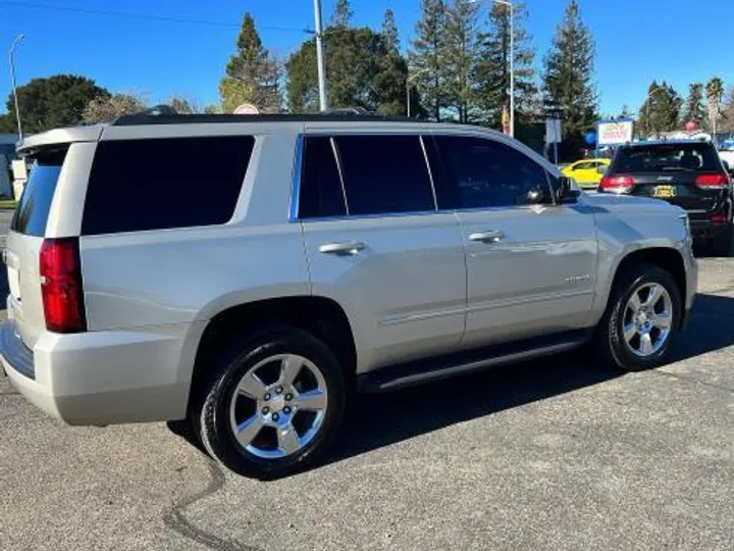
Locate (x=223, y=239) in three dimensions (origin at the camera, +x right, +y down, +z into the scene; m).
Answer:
(-0.71, -0.18, 3.87)

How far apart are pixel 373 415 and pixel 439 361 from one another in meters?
0.66

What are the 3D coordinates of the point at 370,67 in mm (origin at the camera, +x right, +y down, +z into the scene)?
(321, -18653, 69812)

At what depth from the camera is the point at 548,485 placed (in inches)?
154

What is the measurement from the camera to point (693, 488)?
12.6ft

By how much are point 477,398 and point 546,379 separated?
70 cm

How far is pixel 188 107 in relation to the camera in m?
58.3

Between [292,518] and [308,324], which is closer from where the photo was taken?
[292,518]

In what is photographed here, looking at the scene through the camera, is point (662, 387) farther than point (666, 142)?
No

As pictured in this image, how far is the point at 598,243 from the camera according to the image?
532 cm

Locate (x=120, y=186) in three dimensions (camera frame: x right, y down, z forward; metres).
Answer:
(-1.18, -0.43, 3.72)

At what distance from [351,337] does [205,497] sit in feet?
3.75

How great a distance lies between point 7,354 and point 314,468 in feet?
5.74

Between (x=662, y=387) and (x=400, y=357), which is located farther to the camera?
(x=662, y=387)

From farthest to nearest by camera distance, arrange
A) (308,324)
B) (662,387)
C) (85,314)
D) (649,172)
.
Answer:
1. (649,172)
2. (662,387)
3. (308,324)
4. (85,314)

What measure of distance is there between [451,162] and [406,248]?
74cm

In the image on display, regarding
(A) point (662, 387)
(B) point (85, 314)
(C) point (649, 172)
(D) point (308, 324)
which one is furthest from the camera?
(C) point (649, 172)

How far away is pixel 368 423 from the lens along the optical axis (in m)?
4.89

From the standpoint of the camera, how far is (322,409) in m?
4.23

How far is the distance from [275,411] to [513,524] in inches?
53.3

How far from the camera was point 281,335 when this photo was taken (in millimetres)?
4062

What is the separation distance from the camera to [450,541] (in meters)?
3.40

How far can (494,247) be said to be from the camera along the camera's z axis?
15.6ft
